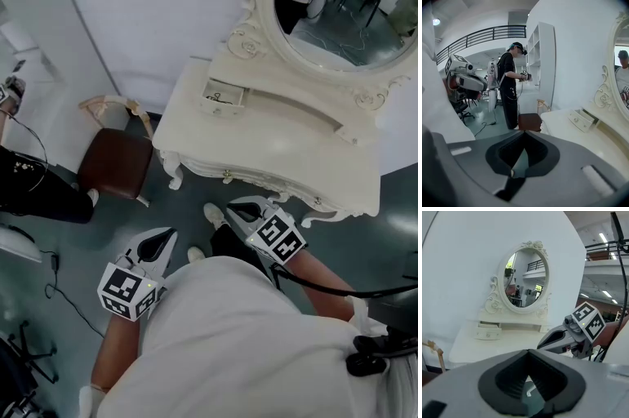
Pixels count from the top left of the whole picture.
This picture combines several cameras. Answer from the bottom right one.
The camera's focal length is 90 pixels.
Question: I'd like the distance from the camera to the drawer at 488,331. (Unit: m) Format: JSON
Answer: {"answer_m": 0.544}

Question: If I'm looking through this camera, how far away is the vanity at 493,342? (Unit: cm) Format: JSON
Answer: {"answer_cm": 55.8}

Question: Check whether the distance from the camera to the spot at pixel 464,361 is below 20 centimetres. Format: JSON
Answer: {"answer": false}

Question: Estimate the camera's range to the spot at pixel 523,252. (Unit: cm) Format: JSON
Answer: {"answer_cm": 74.2}

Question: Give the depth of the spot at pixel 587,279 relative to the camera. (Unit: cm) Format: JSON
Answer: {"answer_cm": 370.9}

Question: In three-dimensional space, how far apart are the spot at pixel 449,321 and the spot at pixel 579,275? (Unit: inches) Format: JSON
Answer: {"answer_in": 71.4}

